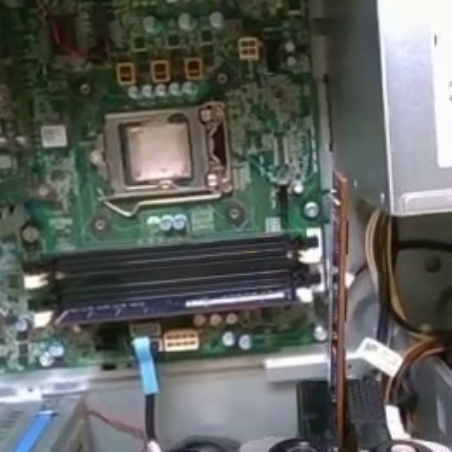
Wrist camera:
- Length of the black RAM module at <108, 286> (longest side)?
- Roughly 15.8 centimeters.
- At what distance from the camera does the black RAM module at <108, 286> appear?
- Roughly 38.0 centimeters.
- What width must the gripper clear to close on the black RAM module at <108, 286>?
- Roughly 4.0 centimeters.
